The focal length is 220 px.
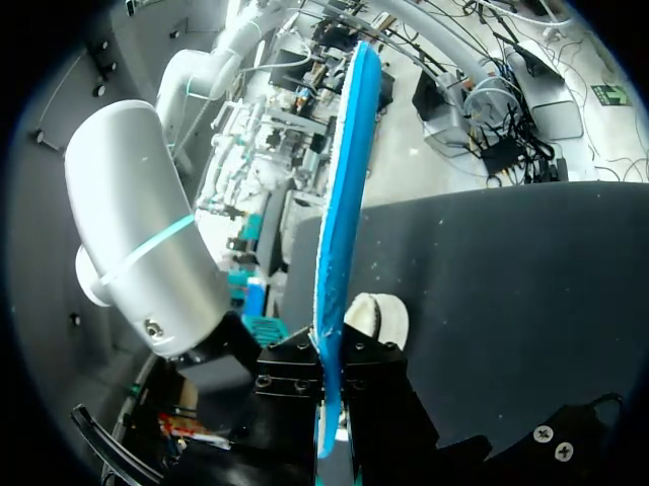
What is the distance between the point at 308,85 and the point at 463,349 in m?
2.307

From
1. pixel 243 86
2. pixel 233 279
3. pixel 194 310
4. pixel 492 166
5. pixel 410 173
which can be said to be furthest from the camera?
pixel 243 86

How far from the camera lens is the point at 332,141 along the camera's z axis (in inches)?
85.28

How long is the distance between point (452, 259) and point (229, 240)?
5172mm

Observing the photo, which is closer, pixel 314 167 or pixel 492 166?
pixel 492 166

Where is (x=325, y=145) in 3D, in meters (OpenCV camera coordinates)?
(-0.070, -1.181, 2.229)

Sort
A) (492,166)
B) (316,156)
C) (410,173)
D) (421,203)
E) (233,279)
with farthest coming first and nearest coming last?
(316,156), (233,279), (410,173), (492,166), (421,203)

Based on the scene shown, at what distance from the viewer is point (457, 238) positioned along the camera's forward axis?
212 millimetres

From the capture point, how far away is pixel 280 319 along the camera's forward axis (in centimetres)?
82.1

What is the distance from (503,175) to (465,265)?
2.693 feet

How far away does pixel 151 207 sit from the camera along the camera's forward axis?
96 millimetres

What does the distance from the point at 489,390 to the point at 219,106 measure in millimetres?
5590

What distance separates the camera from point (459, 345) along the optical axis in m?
0.178

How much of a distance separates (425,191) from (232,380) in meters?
1.297

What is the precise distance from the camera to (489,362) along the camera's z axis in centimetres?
14.0

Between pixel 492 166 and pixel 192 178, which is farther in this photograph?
pixel 192 178

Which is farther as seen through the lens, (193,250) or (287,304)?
(287,304)

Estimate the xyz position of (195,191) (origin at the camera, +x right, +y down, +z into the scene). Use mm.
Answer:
(-3075, -1305, 4025)

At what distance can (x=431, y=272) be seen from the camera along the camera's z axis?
0.784ft

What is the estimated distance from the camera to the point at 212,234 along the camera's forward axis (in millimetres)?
4493

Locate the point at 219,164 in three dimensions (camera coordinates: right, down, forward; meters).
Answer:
(-0.747, -0.569, 1.216)

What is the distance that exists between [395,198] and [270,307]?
1187mm

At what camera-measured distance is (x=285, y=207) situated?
1.369 m
